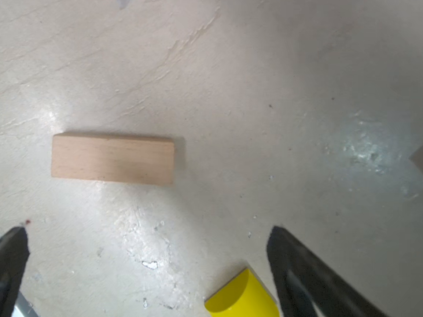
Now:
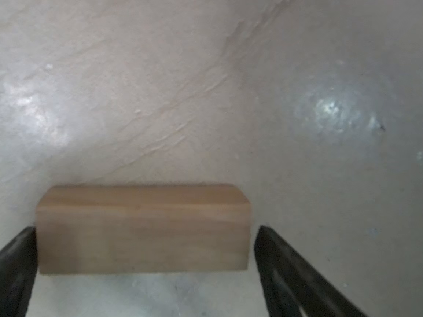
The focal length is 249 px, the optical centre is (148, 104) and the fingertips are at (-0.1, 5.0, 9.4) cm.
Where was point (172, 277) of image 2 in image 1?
[129, 186]
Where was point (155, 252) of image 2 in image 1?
[116, 165]
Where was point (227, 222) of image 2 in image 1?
[160, 152]
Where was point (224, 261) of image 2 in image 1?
[159, 177]
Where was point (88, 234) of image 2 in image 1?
[79, 153]
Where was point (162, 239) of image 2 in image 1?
[121, 158]
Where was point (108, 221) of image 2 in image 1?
[90, 146]
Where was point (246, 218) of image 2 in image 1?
[172, 151]
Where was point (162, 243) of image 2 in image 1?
[120, 160]
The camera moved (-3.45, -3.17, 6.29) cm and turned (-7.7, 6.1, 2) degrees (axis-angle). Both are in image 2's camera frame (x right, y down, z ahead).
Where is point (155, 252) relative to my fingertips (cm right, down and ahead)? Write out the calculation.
Same point in image 1: (116, 165)
Lens distortion: small
Corrected for the turn = (116, 165) rotated by (7.7, -6.1, -2) degrees = (91, 133)
Parallax in y = 133 - 252 = -119 px
Pixels from centre = 133 - 104 = 29 px
Depth = (focal length * move down - pixels from centre * move ahead) / parallax = (249 * (-3.17) - 29 * 6.29) / (-119) = (-789.33 - 182.41) / (-119) = -971.74 / (-119) = 8.2 cm
Right of the camera ≈ 0.2 cm
Down from the camera ≈ 4.6 cm
Offset = (right, down, depth) - fingertips = (0.2, 4.6, 8.2) - (-0.1, 5.0, 9.4) = (0.3, -0.4, -1.2) cm
If I closed now, would that point be between the fingertips? yes
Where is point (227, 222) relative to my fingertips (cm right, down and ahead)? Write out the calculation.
Same point in image 1: (160, 152)
Lens distortion: small
Corrected for the turn = (160, 152) rotated by (7.7, -6.1, -2) degrees = (135, 118)
Parallax in y = 118 - 222 = -104 px
Pixels from centre = 118 - 104 = 14 px
Depth = (focal length * move down - pixels from centre * move ahead) / parallax = (249 * (-3.17) - 14 * 6.29) / (-104) = (-789.33 - 88.06) / (-104) = -877.39 / (-104) = 8.4 cm
Right of the camera ≈ 2.7 cm
Down from the camera ≈ 3.8 cm
Offset = (right, down, depth) - fingertips = (2.7, 3.8, 8.4) - (-0.1, 5.0, 9.4) = (2.8, -1.2, -1.0) cm
If I closed now, would that point be between the fingertips? maybe
